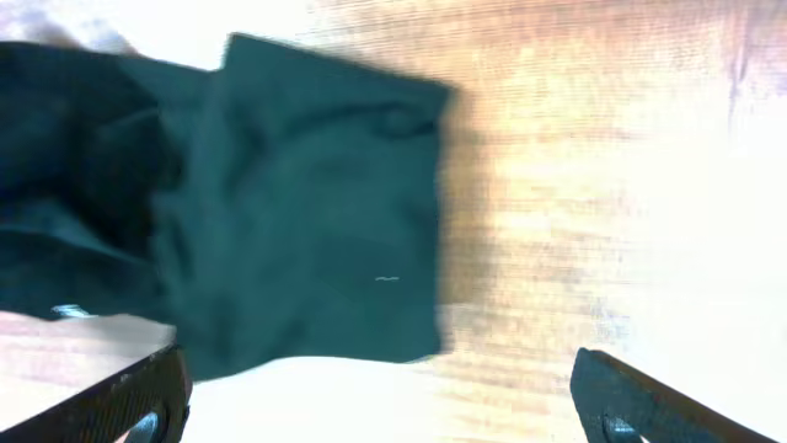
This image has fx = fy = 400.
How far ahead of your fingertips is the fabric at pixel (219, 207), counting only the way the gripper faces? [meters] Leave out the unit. 0.154
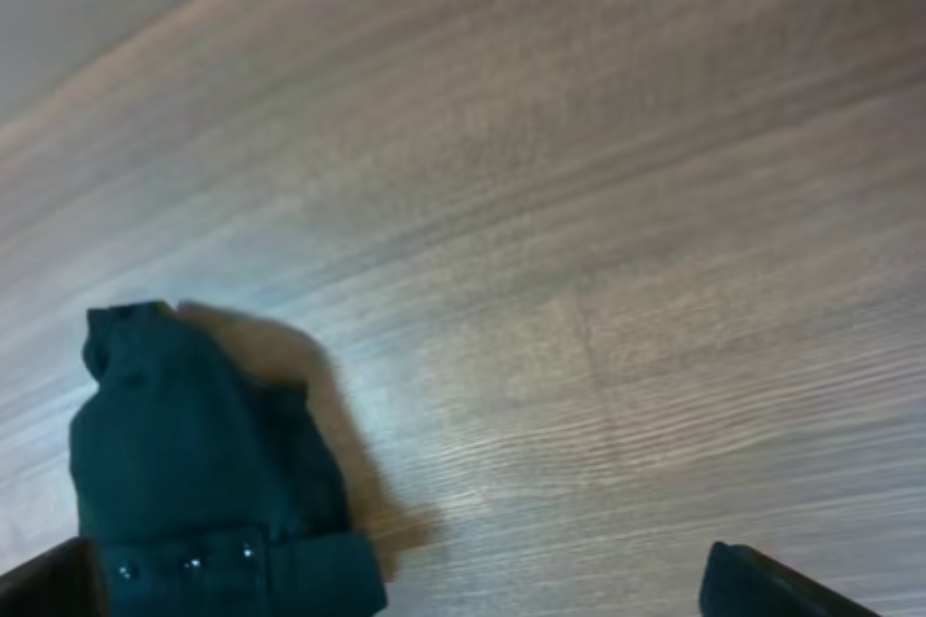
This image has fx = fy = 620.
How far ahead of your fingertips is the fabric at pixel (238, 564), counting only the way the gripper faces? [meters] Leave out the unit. 0.174
